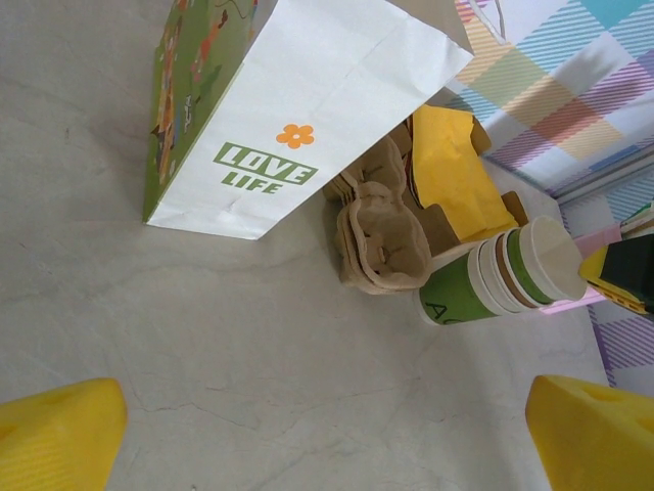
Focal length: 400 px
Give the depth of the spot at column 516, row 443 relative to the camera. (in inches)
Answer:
Roughly 20.3 inches.
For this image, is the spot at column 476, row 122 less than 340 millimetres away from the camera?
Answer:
No
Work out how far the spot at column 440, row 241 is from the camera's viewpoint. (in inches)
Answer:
Close to 20.6 inches.
